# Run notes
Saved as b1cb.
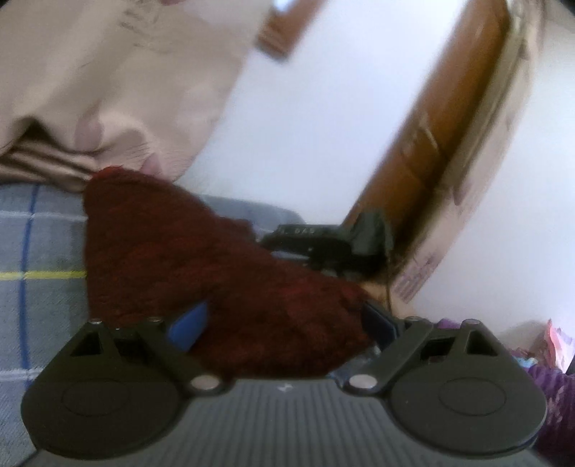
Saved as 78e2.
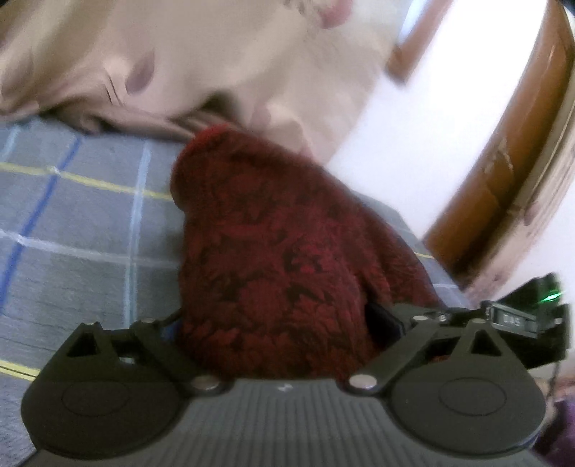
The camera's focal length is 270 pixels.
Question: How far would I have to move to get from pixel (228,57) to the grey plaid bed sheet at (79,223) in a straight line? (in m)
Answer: Around 0.306 m.

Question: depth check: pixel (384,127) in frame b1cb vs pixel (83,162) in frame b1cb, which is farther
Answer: Pixel (384,127) in frame b1cb.

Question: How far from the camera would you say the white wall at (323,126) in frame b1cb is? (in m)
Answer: Around 0.615 m.

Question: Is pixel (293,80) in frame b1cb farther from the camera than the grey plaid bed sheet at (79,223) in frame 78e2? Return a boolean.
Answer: True

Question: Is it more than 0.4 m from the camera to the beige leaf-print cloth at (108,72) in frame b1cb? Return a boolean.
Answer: False

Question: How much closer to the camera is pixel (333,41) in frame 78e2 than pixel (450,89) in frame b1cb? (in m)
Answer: 0.335 m.

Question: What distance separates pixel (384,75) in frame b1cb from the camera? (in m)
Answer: Around 0.598 m.

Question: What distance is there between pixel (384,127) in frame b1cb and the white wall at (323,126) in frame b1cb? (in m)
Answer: Around 0.257 m.

